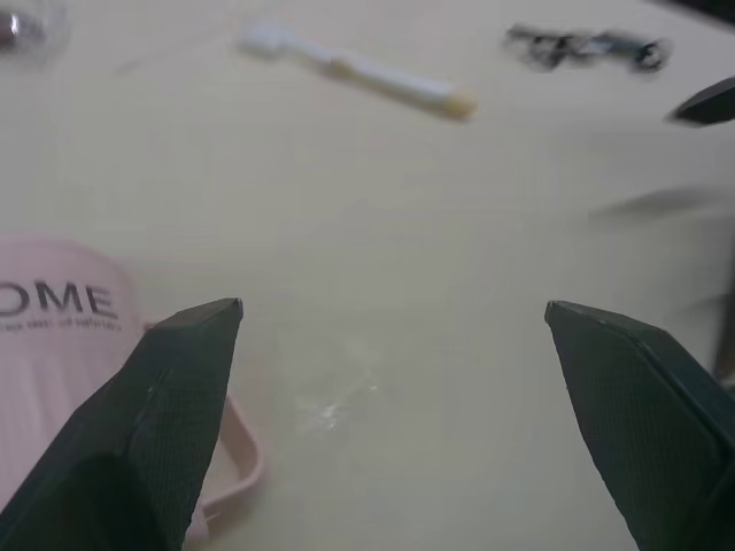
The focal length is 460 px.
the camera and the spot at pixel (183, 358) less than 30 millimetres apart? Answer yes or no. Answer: no
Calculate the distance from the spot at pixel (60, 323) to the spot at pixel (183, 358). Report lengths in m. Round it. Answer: 0.09 metres
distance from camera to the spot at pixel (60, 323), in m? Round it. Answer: 0.14 metres
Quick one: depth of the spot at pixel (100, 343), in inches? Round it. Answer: 5 inches
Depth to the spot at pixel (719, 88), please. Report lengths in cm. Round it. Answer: 26 centimetres
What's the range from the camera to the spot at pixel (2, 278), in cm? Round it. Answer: 14 centimetres
